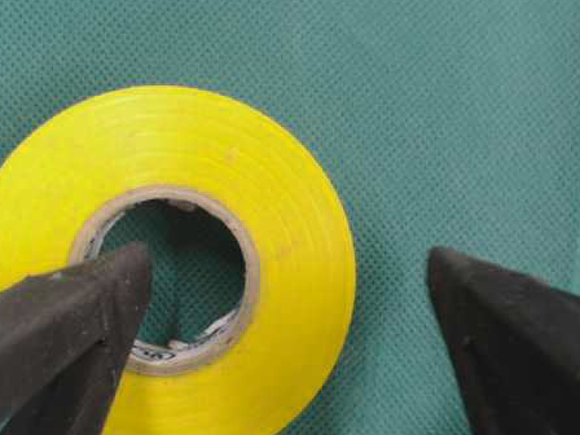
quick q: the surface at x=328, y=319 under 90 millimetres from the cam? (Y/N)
N
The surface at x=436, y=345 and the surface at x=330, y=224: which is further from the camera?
The surface at x=436, y=345 is farther.
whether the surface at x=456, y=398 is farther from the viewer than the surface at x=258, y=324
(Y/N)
Y
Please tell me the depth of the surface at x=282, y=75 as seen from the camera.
Its depth is about 174 millimetres.
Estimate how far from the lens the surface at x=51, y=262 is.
The surface at x=51, y=262 sits about 146 millimetres away.
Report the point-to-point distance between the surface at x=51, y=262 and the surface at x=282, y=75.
I'd say 62 millimetres.
